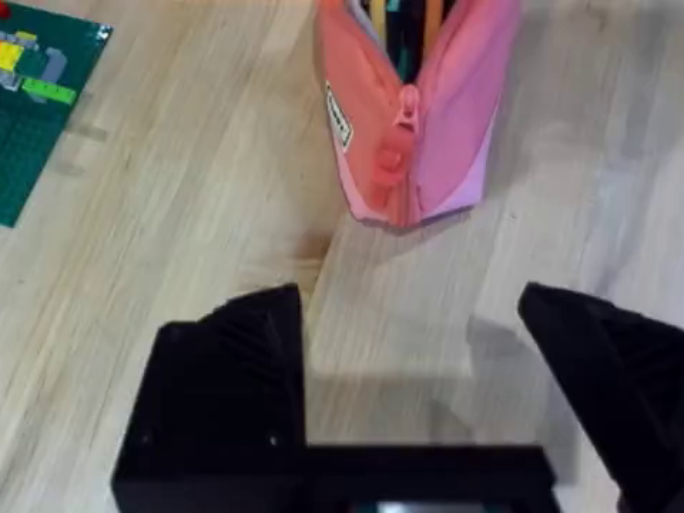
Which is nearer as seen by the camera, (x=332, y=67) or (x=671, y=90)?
(x=332, y=67)

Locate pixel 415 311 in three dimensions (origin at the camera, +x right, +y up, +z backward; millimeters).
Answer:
(42, -31, -302)

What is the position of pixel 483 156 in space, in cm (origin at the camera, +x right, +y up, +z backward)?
(7.8, 5.6, -29.7)

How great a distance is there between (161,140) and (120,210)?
0.054 meters

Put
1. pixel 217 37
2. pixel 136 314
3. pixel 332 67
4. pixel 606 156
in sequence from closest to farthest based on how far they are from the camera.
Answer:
pixel 332 67 < pixel 136 314 < pixel 606 156 < pixel 217 37

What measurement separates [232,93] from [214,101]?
14mm

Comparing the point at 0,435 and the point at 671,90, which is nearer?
the point at 0,435

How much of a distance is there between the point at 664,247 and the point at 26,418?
1.244ft

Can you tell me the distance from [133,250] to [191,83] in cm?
12.3

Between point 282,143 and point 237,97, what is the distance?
0.156 ft

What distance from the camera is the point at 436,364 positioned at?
0.294m

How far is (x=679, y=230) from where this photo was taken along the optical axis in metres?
0.316

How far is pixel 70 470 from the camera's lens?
277 mm

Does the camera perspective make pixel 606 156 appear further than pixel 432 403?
Yes

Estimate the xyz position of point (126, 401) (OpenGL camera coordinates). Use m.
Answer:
(-0.124, -0.083, -0.288)

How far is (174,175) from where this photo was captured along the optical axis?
0.329 metres

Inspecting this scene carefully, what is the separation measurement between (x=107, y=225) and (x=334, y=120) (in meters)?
0.157

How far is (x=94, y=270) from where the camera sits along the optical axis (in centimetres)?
31.1

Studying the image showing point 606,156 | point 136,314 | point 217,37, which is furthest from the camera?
point 217,37

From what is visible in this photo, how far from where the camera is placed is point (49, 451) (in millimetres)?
280

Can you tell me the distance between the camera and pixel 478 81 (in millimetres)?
272

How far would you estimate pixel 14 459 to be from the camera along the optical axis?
0.913ft

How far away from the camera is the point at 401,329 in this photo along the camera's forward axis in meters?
0.299
